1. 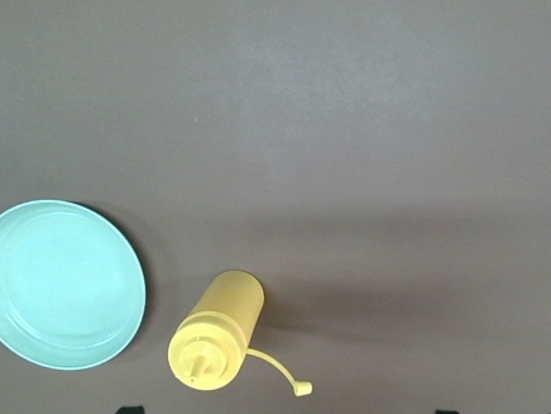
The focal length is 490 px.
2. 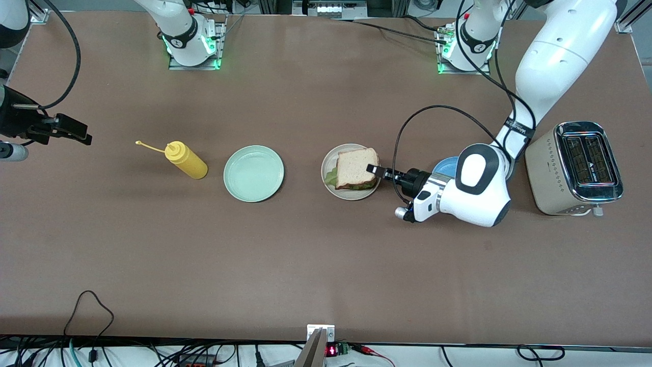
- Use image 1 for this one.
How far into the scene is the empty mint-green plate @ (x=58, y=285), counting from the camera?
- approximately 0.591 m
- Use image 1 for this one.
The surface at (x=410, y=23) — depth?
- approximately 0.502 m
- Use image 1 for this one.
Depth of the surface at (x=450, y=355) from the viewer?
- approximately 0.543 m
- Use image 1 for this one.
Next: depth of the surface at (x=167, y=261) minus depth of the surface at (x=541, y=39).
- approximately 0.088 m
